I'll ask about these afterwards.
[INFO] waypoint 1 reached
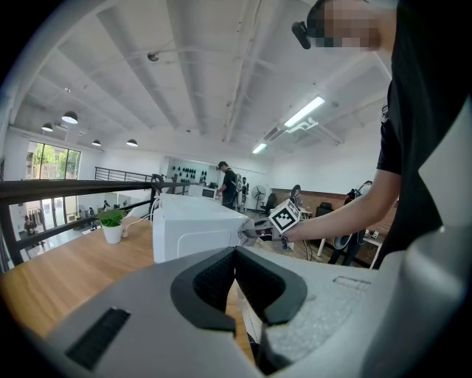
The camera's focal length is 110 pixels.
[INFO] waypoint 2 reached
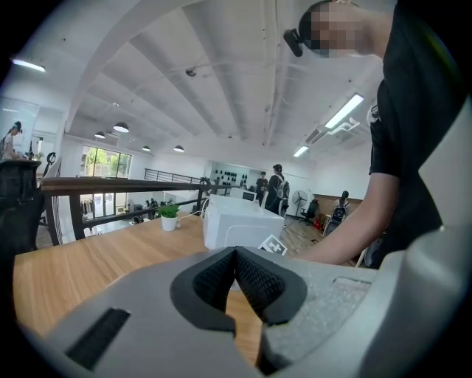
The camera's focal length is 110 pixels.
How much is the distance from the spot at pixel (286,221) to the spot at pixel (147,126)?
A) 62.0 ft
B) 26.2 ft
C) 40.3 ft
B) 26.2 ft
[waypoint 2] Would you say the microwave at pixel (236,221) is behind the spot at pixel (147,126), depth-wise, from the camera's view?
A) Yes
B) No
B) No
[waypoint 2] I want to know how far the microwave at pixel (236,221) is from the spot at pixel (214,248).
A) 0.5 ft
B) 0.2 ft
A) 0.5 ft
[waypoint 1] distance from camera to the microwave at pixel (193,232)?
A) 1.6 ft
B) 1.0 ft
B) 1.0 ft
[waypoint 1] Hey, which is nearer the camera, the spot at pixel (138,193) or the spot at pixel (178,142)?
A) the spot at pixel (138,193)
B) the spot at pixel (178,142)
A) the spot at pixel (138,193)
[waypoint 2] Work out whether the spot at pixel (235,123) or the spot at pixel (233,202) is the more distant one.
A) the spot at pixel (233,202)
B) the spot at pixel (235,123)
B) the spot at pixel (235,123)
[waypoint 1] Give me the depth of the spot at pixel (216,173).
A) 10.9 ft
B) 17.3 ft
B) 17.3 ft
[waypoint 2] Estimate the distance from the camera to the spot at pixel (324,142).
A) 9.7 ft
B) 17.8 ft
A) 9.7 ft
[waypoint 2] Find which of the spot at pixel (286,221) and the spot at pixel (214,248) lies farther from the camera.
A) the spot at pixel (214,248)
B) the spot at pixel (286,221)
B) the spot at pixel (286,221)
